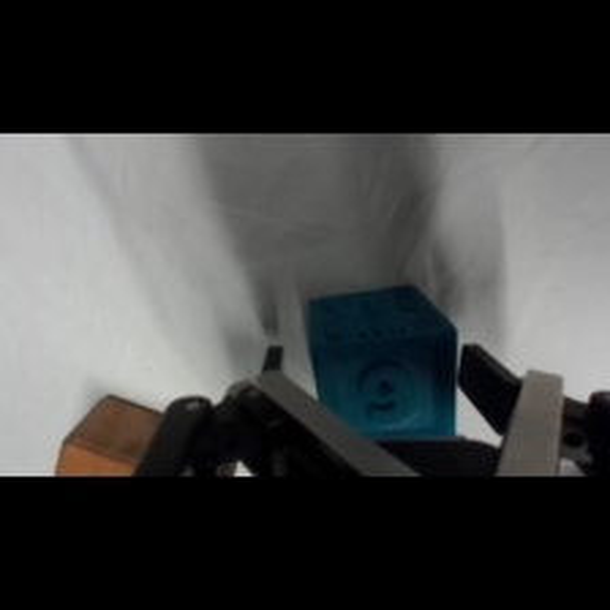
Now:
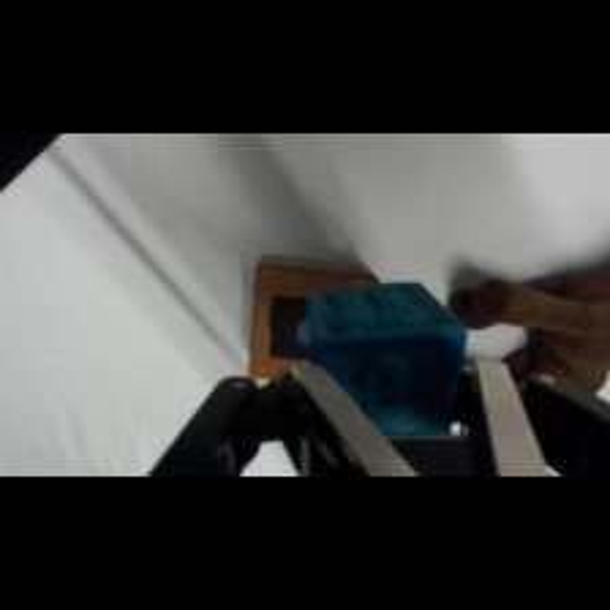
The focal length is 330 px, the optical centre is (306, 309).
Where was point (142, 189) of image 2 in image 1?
out of view
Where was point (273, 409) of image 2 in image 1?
on the gripper
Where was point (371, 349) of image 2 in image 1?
moved
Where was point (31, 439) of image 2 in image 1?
out of view
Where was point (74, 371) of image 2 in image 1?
out of view
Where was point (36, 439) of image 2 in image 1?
out of view
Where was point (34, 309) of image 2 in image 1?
out of view
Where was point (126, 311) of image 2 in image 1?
out of view
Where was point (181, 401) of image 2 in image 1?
out of view
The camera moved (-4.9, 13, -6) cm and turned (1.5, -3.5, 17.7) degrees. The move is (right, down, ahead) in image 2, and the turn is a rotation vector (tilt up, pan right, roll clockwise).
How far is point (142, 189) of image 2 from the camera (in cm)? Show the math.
In image 1: out of view, so can't triangulate
Estimated depth ≈ 24.0 cm
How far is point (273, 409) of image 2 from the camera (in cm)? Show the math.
In image 1: it moves with the camera, so can't triangulate
Estimated depth ≈ 10.7 cm
